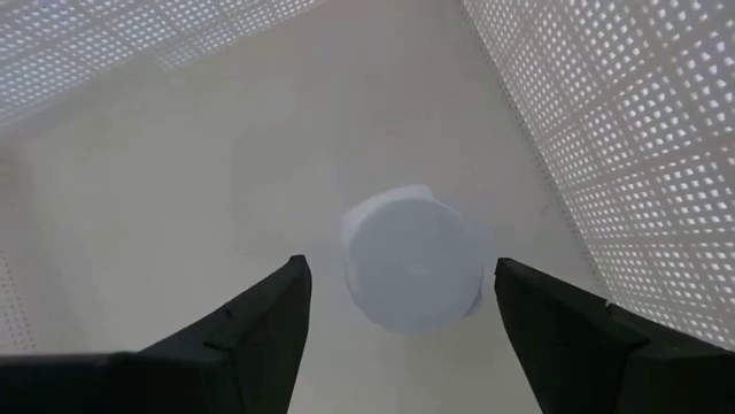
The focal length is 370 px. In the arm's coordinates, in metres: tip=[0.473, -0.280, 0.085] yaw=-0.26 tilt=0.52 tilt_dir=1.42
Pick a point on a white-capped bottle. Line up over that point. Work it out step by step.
White-capped bottle: at (414, 259)
Going straight down, the gripper lands at: (411, 272)
Offset right in the picture: about 0.001 m
Offset up in the picture: about 0.004 m
Picture right, in the arm's axes = (cos(yaw), sin(yaw)) = (cos(-0.26), sin(-0.26)) = (0.966, -0.257)
Picture up, in the arm's axes = (-sin(yaw), cos(yaw)) = (0.257, 0.966)
Move = offset right * picture right + offset up * picture up = 0.001 * (0.966, -0.257) + 0.004 * (0.257, 0.966) = (0.002, 0.004) m
New position = tip + move = (0.473, -0.280) + (0.002, 0.004) = (0.475, -0.276) m
Distance to move = sqrt(0.002^2 + 0.004^2) = 0.004 m
Lined up already (within 0.02 m)? 0.004 < 0.02, so yes
